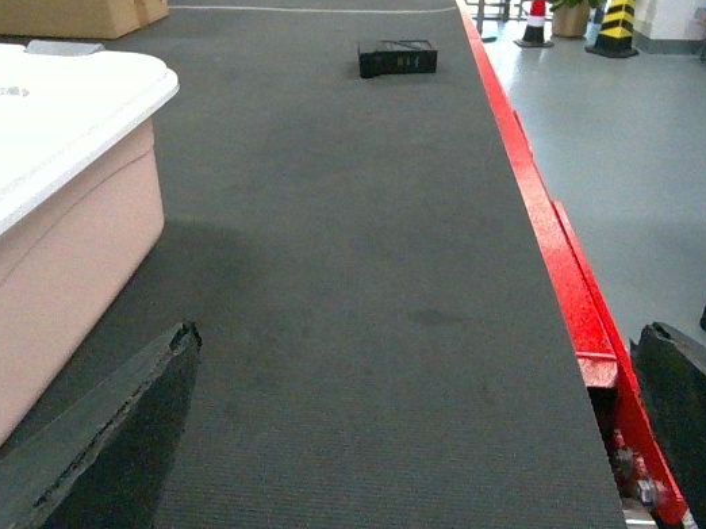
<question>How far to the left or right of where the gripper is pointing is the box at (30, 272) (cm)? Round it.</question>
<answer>Maybe 20 cm to the left.</answer>
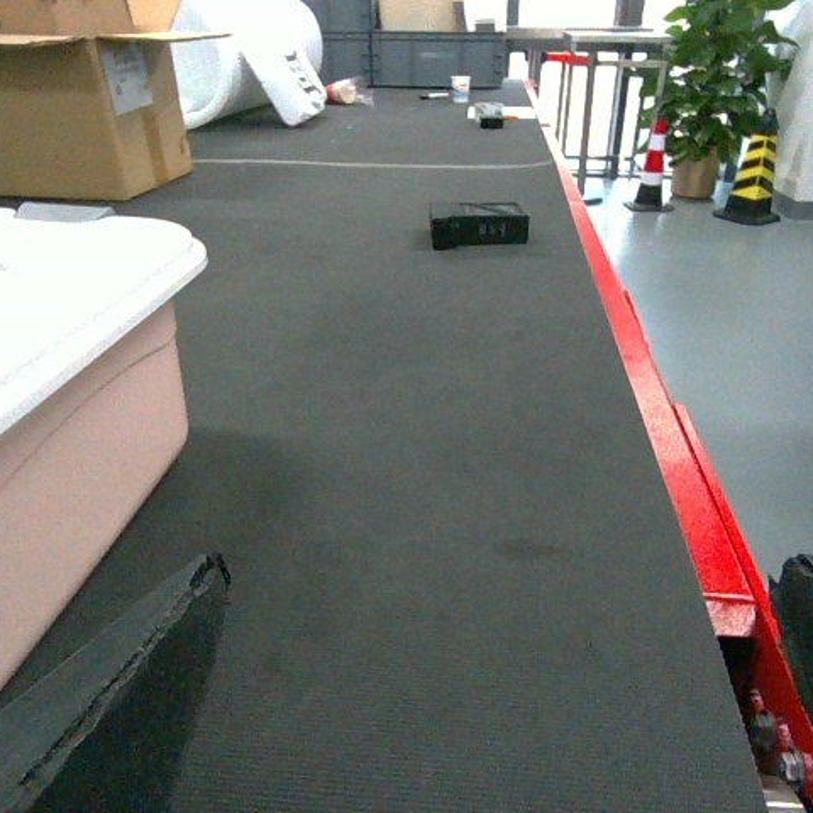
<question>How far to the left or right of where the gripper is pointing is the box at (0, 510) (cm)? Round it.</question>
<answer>Maybe 20 cm to the left.</answer>
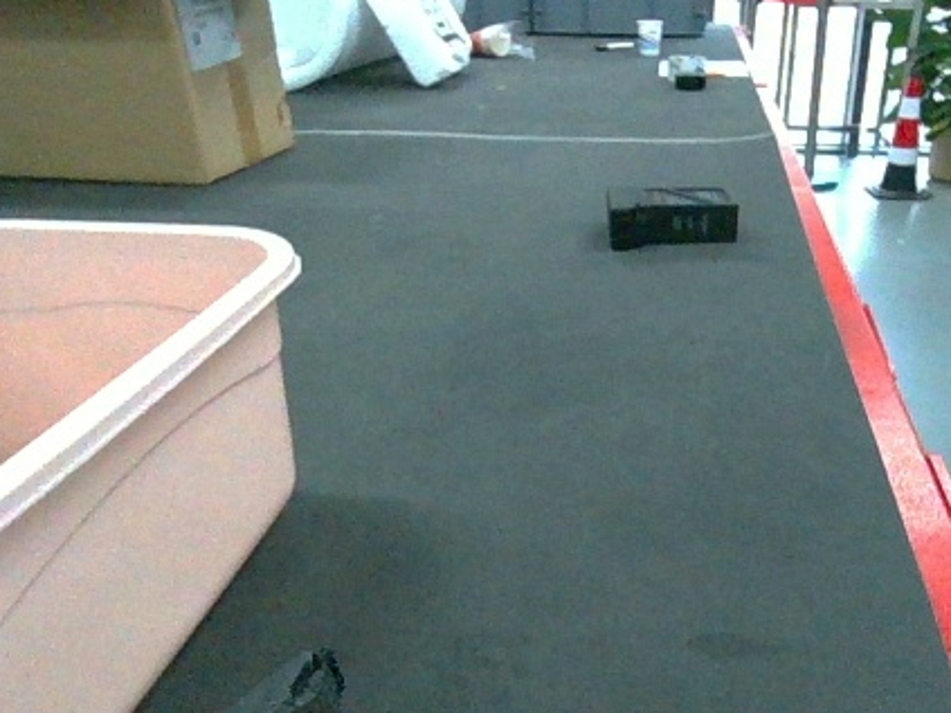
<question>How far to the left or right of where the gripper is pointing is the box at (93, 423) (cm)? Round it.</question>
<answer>Maybe 18 cm to the left.</answer>
